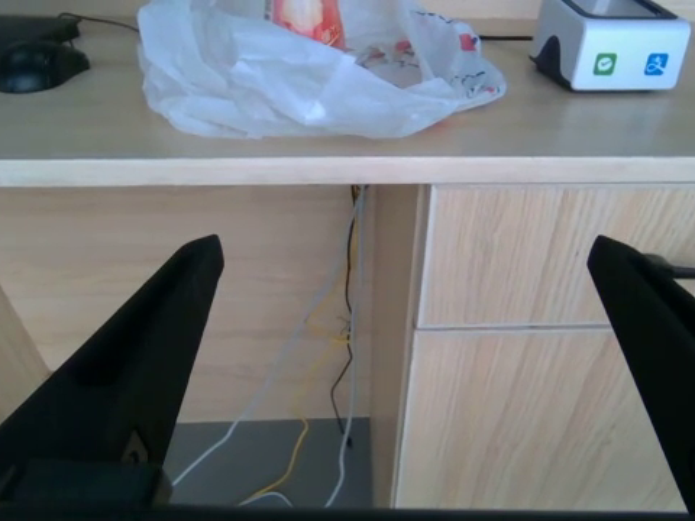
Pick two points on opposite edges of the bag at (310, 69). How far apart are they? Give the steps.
Actual size ≈ 28.1 cm
Opposite edges: (142, 69), (498, 69)
Size in the image = 498 − 142 = 356 px
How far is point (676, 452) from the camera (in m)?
0.09
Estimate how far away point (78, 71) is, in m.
0.46
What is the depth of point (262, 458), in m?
1.12
